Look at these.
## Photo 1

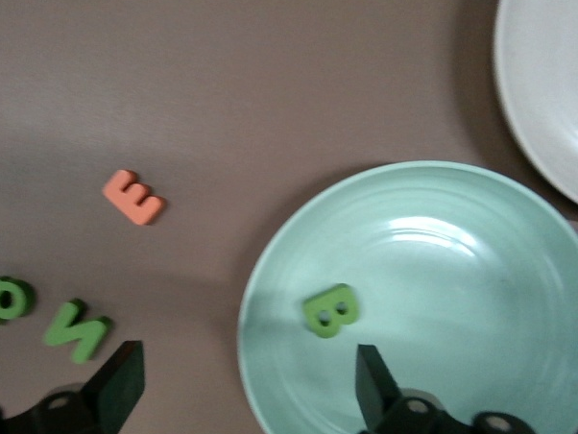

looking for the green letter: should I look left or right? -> left
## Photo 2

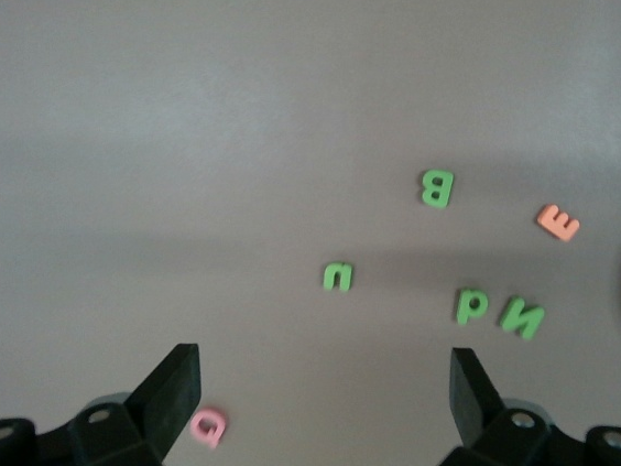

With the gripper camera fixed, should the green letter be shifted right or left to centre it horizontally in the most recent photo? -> left
